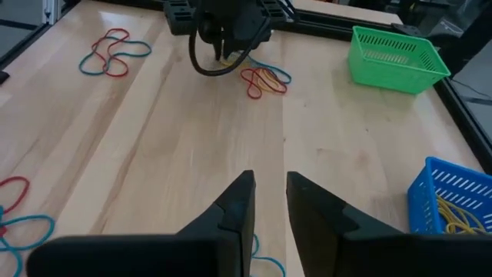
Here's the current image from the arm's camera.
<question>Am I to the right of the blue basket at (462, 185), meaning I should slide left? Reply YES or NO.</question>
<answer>NO</answer>
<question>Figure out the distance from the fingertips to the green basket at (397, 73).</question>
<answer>0.416m</answer>
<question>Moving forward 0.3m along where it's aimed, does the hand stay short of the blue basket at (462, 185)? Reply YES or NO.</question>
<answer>NO</answer>
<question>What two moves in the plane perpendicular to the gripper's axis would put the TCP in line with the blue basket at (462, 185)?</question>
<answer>0.247m right / 0.098m down</answer>
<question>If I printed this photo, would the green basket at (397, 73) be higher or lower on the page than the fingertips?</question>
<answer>higher</answer>
